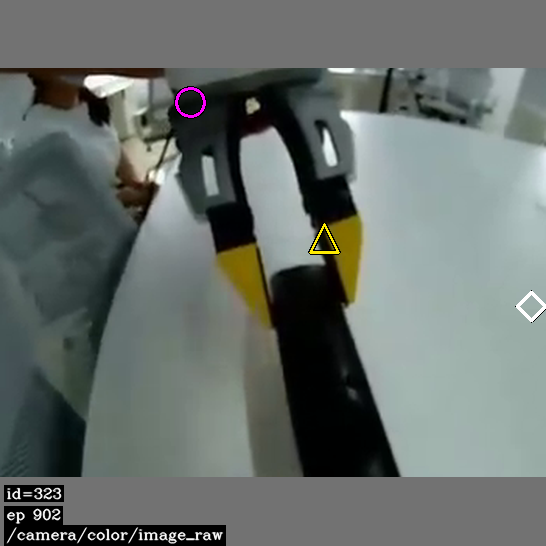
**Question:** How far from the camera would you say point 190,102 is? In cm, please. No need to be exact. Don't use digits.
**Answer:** Sixteen centimetres

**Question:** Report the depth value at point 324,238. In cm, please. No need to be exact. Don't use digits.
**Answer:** Eighteen centimetres

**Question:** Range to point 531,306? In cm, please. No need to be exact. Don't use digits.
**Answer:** Twenty-four centimetres

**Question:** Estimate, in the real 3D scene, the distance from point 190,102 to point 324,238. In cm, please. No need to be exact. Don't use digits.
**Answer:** Eleven centimetres

